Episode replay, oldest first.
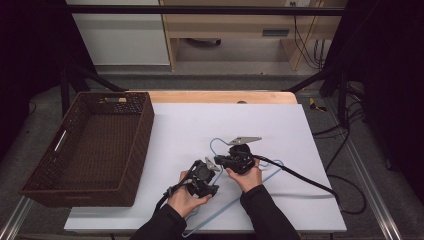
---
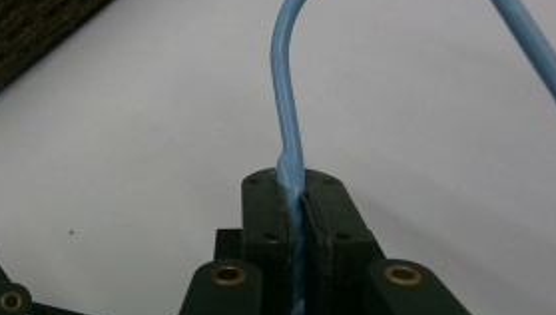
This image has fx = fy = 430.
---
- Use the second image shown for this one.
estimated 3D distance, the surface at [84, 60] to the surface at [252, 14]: 0.110 metres
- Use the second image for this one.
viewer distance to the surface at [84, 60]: 0.269 metres
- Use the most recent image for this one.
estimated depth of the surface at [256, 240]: 0.076 metres
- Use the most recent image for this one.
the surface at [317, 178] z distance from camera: 0.104 metres
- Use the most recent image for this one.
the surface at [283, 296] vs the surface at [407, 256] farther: The surface at [407, 256]
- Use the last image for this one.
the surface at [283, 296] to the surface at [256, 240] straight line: 0.011 metres
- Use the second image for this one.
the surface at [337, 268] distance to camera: 0.075 metres
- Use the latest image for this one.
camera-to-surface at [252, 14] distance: 0.252 metres
